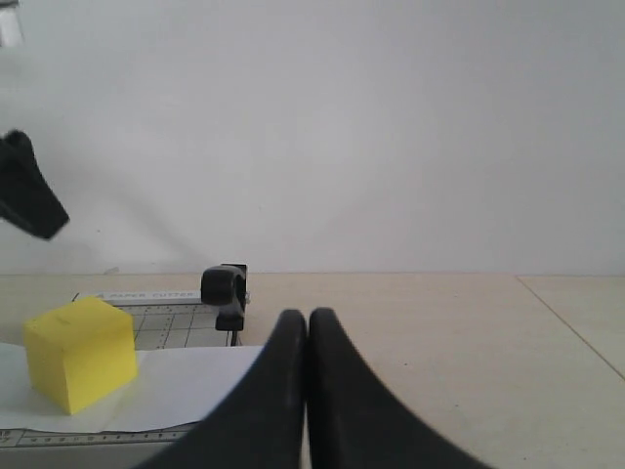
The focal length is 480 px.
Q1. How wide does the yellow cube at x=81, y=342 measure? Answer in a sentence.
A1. To fit around the yellow cube at x=81, y=342, the fingers should spread 3.5 inches.

